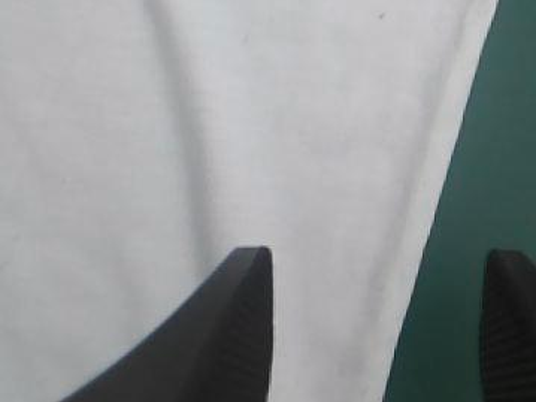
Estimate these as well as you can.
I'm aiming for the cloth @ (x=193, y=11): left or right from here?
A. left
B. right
A

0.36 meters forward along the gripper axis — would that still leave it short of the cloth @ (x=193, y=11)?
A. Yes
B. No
B

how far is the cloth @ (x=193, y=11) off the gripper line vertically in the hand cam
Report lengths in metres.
Up: 0.006 meters

